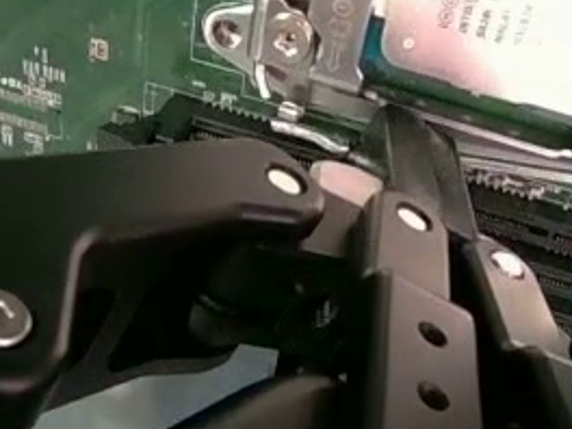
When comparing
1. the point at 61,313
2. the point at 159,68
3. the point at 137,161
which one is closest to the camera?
the point at 61,313

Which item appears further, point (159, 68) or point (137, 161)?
point (159, 68)

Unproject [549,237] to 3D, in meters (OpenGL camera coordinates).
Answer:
(0.050, -0.004, -0.160)

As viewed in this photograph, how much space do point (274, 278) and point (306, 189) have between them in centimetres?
1.2

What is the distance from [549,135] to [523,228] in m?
0.022

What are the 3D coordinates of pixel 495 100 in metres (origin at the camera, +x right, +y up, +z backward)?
(0.036, 0.020, -0.146)

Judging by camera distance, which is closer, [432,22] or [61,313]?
[61,313]

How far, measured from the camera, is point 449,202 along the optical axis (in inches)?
5.01

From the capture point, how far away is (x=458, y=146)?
0.154m

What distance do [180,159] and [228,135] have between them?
6.1cm

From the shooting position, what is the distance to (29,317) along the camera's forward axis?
74 millimetres

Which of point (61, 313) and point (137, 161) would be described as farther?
point (137, 161)

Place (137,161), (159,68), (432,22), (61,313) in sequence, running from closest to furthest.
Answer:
1. (61,313)
2. (137,161)
3. (432,22)
4. (159,68)

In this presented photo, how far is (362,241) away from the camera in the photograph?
108 millimetres

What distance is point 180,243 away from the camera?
9.6 centimetres

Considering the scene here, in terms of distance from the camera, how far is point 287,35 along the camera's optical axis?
0.149m

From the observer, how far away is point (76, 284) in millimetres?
82

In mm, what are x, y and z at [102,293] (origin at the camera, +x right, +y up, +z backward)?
(-19, -8, -91)

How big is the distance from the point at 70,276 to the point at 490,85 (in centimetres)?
8.4

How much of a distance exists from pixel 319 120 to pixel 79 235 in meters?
0.082

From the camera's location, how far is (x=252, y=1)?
153 millimetres

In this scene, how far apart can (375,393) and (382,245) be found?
2.8 cm

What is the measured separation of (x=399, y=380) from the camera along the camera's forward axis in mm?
81
